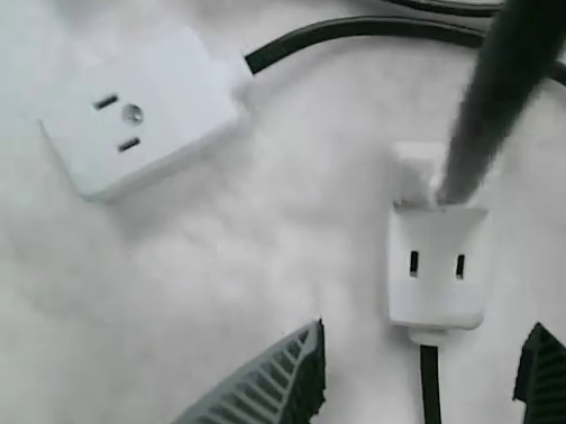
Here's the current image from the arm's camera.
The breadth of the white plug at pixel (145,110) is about 30 millimetres.
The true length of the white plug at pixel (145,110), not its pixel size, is 57 millimetres.
